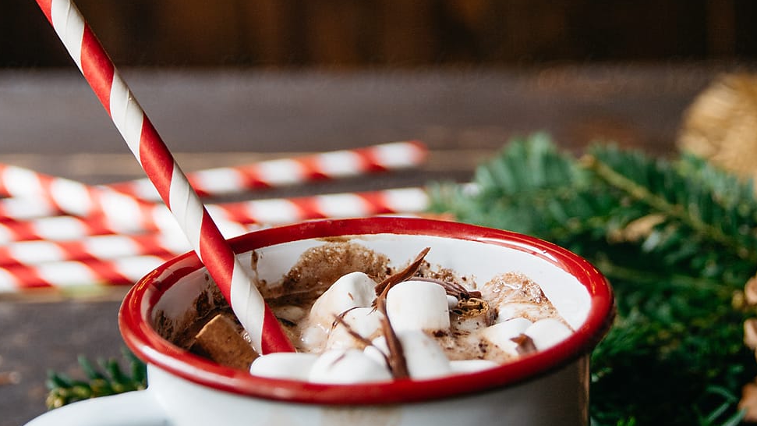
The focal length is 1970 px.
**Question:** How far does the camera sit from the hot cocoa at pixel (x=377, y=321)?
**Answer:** Approximately 14.3 inches

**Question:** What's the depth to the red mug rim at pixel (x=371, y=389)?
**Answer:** Approximately 12.9 inches

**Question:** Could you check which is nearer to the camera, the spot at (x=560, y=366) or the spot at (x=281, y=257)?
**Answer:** The spot at (x=560, y=366)

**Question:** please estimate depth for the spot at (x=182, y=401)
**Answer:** Approximately 13.4 inches

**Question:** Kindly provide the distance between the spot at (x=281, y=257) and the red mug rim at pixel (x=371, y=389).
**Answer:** Approximately 3.0 inches

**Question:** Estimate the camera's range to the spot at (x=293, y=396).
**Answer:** Approximately 12.9 inches

